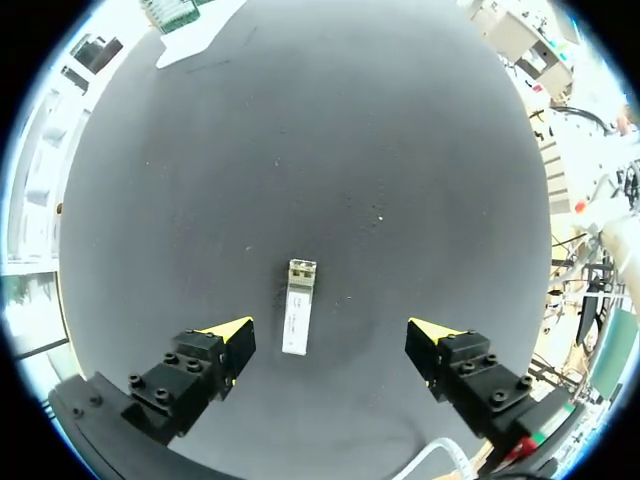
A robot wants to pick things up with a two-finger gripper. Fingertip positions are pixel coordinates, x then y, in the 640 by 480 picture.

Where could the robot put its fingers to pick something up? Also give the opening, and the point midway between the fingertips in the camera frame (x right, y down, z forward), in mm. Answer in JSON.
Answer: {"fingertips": [[268, 303], [329, 312]], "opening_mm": 37, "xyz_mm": [-18, 38, 118]}

